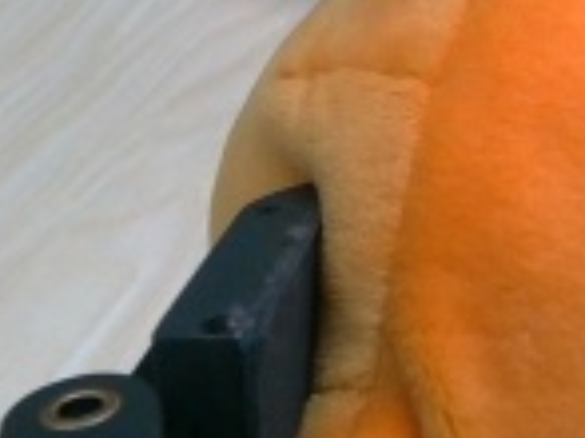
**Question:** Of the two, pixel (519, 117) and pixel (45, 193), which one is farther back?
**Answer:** pixel (45, 193)

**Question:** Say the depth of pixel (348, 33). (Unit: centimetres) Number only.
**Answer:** 9.1

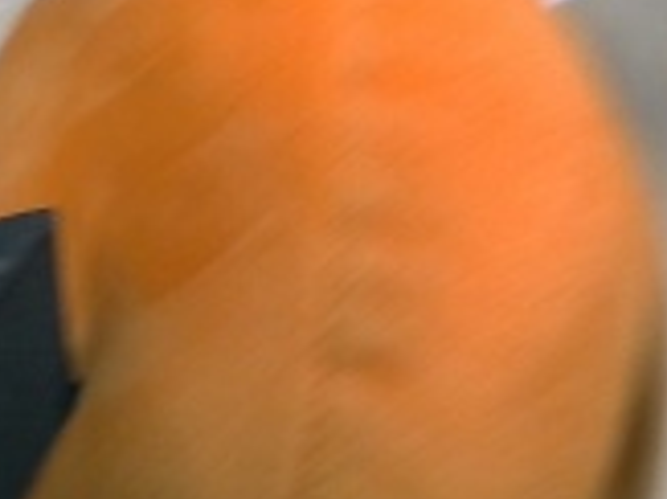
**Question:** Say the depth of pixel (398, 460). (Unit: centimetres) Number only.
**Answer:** 9.2

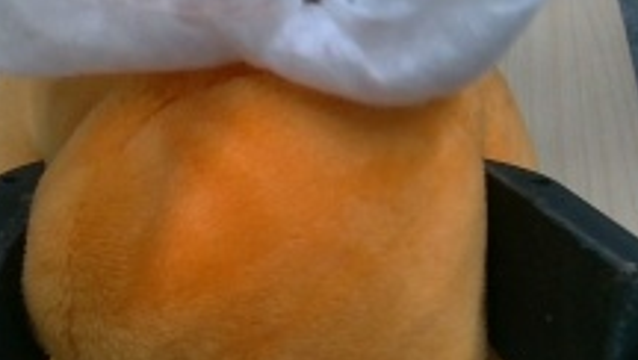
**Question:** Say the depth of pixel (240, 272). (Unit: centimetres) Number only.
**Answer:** 6.6

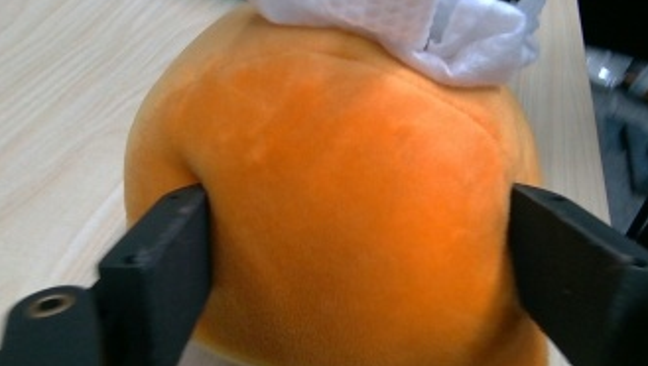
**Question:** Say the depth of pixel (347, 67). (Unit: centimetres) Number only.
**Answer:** 8.0

